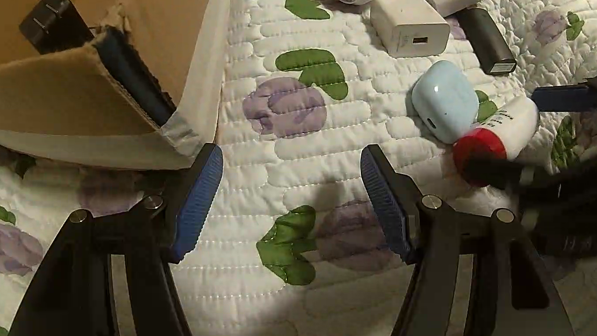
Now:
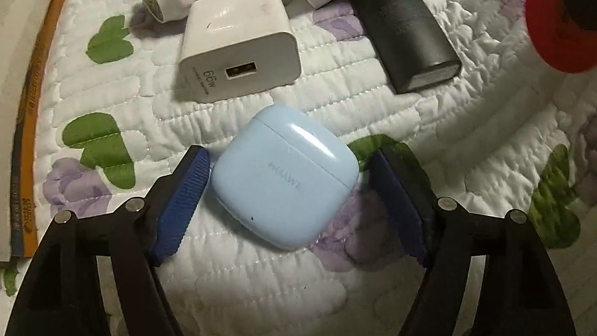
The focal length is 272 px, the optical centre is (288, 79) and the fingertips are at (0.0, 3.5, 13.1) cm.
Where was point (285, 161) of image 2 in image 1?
[460, 88]
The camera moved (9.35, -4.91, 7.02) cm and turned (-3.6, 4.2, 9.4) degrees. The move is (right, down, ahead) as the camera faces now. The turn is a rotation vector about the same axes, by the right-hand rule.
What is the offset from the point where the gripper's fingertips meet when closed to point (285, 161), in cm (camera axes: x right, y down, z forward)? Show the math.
Match in image 1: (460, 88)
Lens distortion: too large to triangulate
Depth: about 9.0 cm
Right of the camera = (x - centre x) * depth / focal length = (285 - 288) * 9.0 / 272 = -0.1 cm
Down from the camera = (y - centre y) * depth / focal length = (161 - 79) * 9.0 / 272 = 2.7 cm
From the fingertips = (right, down, depth) - fingertips = (-0.1, 2.7, 9.0) - (0.0, 3.5, 13.1) = (-0.1, -0.8, -4.1) cm
Would the fingertips close on that exact spot? maybe
